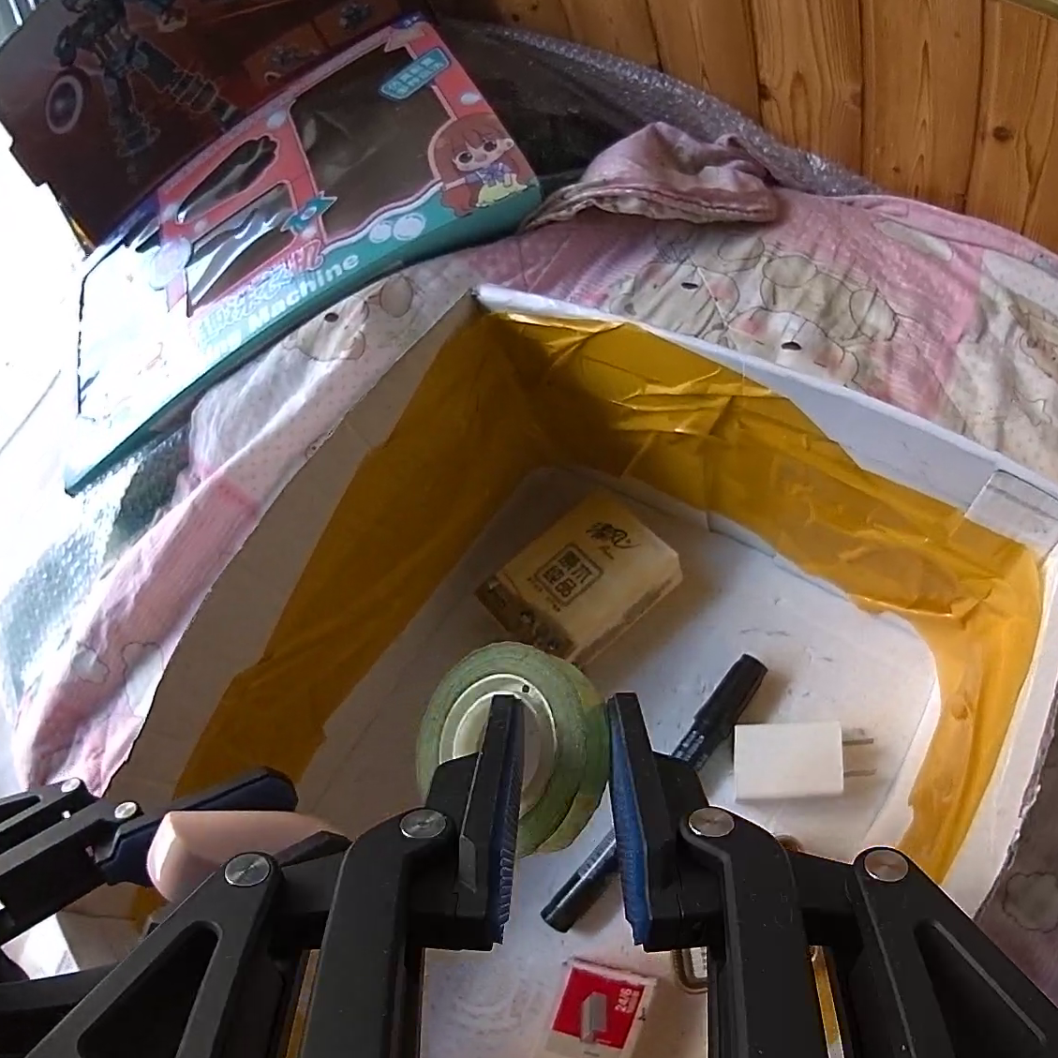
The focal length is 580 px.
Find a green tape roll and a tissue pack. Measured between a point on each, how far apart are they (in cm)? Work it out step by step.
Green tape roll: at (470, 702), depth ≈ 12.6 cm
Tissue pack: at (578, 581), depth ≈ 24.2 cm
Offset in the image plane ≈ 3.7 cm
Depth offset = 24.2 − 12.6 = 11.6 cm
Straight-line distance = √(offset in the image plane² + depth offset²) = √(3.7² + 11.6²) = 12.2 cm
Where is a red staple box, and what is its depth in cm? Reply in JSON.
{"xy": [588, 1037], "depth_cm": 16.6}
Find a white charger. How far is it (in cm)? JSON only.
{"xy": [789, 762], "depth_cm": 19.4}
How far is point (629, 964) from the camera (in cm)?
18.9
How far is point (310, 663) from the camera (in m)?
0.22
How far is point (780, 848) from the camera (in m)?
0.07
